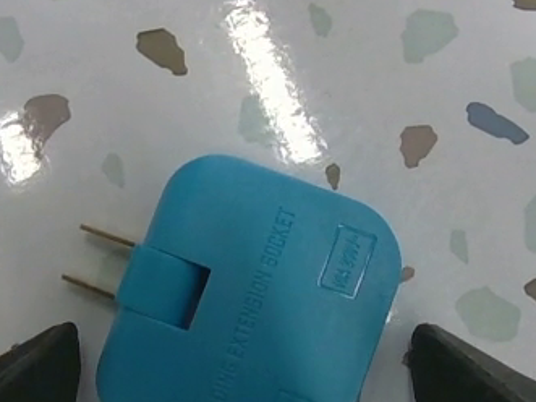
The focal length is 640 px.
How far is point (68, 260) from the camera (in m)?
0.155
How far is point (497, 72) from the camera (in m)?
0.155
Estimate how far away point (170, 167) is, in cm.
15.6
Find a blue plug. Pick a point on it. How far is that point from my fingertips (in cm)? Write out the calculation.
Where the fingertips would meet: at (243, 341), depth ≈ 14.9 cm
Blue plug: at (256, 294), depth ≈ 13.8 cm
Ahead = object depth - fingertip depth = 13.8 - 14.9 = -1.1 cm
Right of the fingertips ≈ 0.3 cm
Down from the fingertips ≈ -1.1 cm
Distance = sqrt(ahead^2 + right^2 + down^2) = sqrt((-1.1)^2 + 0.3^2 + (-1.1)^2) = 1.6 cm
